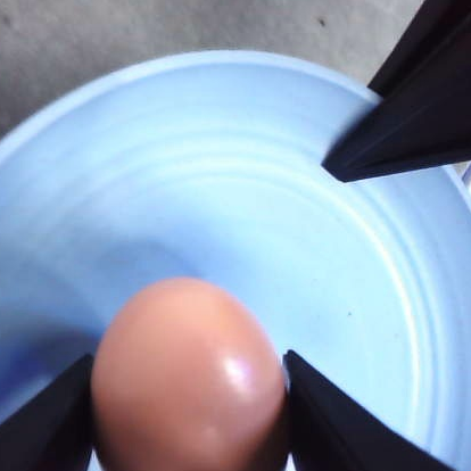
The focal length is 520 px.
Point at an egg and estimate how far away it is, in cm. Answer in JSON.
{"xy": [189, 395], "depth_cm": 9.9}
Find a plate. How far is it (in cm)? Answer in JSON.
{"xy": [176, 167], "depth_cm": 14.4}
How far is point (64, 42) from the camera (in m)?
0.281
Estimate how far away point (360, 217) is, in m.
0.164
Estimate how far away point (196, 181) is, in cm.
14.9
